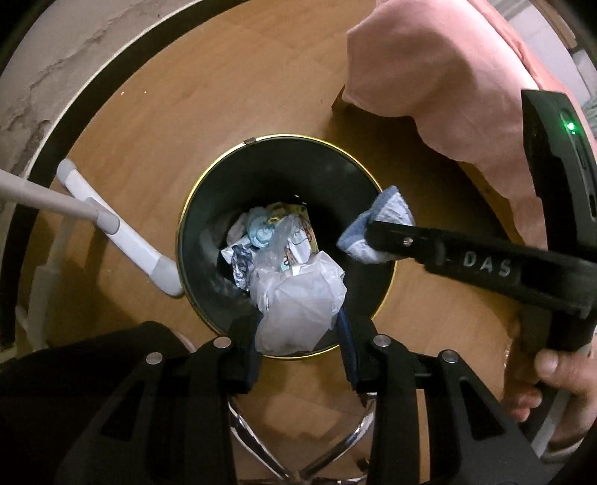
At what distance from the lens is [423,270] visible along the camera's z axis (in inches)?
23.31

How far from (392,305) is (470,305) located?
0.381 metres

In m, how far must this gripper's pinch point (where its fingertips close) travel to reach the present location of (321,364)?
0.466

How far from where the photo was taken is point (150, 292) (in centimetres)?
43.9

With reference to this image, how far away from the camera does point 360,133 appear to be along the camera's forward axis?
596 mm

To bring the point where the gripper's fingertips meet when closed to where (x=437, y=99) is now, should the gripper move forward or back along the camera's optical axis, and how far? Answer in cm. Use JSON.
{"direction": "forward", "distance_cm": 10.5}

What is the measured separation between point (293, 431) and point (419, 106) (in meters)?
0.783

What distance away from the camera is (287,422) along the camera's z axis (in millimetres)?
474

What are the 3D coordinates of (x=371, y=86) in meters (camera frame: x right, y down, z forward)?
(0.112, -0.246, 0.287)

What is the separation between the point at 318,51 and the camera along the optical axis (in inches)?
23.82

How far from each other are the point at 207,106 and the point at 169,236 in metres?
0.361

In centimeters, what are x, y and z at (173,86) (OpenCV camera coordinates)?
(-37.4, -46.7, 48.8)

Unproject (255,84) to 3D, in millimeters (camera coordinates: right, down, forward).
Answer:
(-129, -458, 542)

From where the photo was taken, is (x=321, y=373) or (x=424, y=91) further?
(x=321, y=373)

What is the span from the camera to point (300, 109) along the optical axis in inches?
22.15

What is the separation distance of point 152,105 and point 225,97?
22.4cm

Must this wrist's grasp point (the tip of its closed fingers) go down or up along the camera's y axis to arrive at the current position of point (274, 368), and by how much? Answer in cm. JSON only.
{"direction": "down", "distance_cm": 26.2}

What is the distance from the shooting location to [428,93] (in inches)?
9.45

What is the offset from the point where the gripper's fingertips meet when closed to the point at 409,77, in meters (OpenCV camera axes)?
(0.154, -0.268, 0.102)

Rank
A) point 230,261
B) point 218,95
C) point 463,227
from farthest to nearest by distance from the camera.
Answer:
1. point 463,227
2. point 218,95
3. point 230,261

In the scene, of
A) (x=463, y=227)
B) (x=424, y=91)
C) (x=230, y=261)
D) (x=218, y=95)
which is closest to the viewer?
(x=424, y=91)

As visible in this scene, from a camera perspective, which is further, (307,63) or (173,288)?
(307,63)

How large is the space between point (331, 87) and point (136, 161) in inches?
23.79

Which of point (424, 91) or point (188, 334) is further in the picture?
point (188, 334)

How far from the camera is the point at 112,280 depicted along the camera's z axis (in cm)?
41.7

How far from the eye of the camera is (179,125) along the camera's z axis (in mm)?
487

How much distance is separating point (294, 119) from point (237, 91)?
18.9 centimetres
